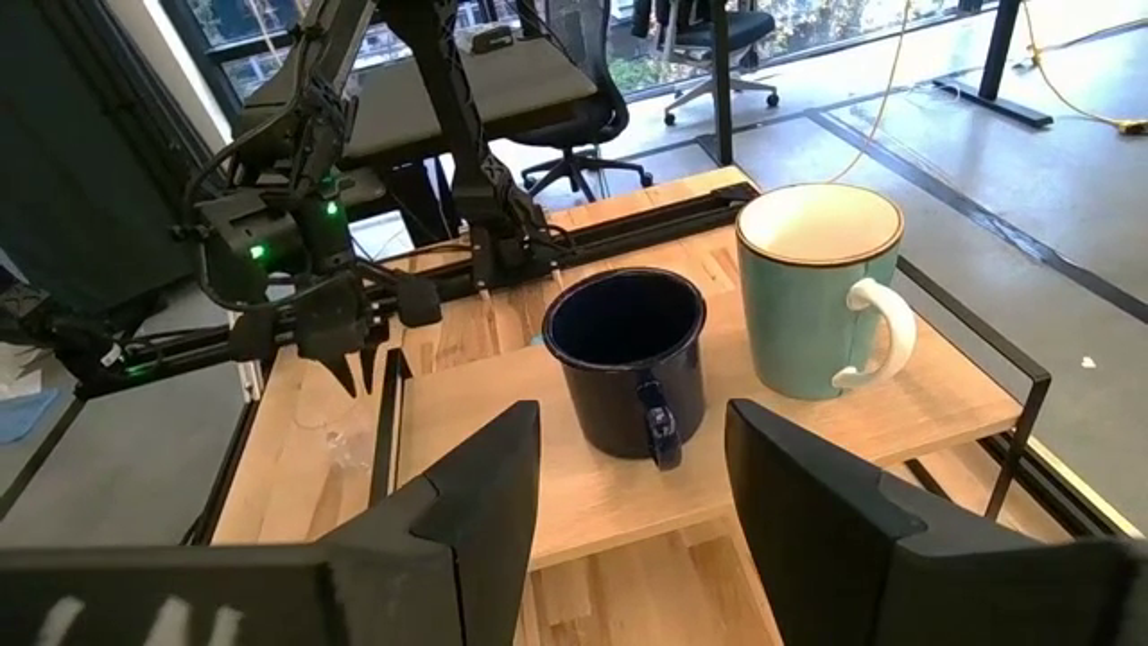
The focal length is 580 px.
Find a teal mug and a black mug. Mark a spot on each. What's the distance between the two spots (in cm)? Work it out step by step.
Teal mug: pixel (818, 230), depth ≈ 34.1 cm
Black mug: pixel (623, 322), depth ≈ 41.1 cm
Offset across the image ≈ 12.3 cm
Depth offset = 41.1 − 34.1 = 7.0 cm
Total distance = √(offset across the image² + depth offset²) = √(12.3² + 7.0²) = 14.2 cm
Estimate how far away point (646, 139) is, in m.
3.480
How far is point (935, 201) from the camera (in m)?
2.504
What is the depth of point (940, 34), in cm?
399.4
